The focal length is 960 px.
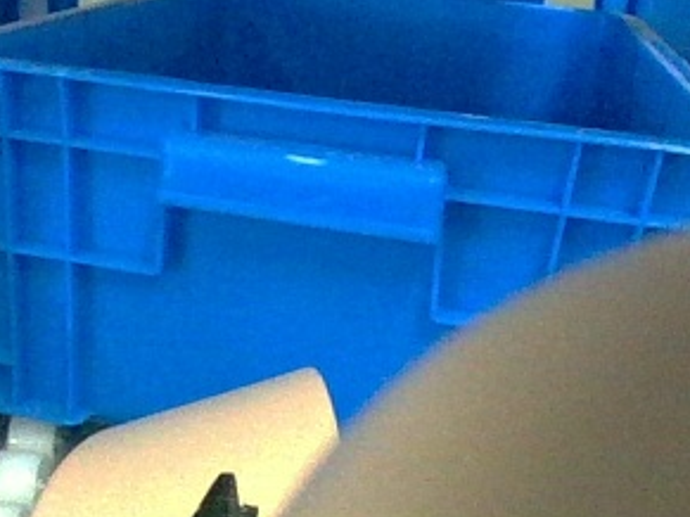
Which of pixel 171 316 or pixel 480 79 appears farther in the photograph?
pixel 480 79

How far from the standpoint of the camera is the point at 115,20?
1.731 feet

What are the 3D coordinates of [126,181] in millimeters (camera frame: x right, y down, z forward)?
(-84, -30, 363)

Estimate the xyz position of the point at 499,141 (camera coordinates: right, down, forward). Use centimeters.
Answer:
(5.2, -4.1, 33.8)

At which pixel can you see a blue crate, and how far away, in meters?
[335,205], 0.336 meters

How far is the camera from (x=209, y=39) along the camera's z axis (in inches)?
28.48

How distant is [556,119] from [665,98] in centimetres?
24.4

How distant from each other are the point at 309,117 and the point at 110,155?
7.9 centimetres

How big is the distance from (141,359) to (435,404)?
0.34m

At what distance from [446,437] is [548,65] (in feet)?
2.29

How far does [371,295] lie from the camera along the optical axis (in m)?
0.37

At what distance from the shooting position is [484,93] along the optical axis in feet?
2.47

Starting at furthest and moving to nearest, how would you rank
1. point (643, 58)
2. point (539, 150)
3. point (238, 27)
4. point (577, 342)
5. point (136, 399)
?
point (238, 27) > point (643, 58) > point (136, 399) > point (539, 150) > point (577, 342)

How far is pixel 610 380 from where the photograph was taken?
0.213ft

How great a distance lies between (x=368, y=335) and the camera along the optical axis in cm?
38.0

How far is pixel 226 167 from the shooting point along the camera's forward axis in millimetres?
338

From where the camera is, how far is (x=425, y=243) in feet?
1.19

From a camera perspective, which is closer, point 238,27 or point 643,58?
point 643,58
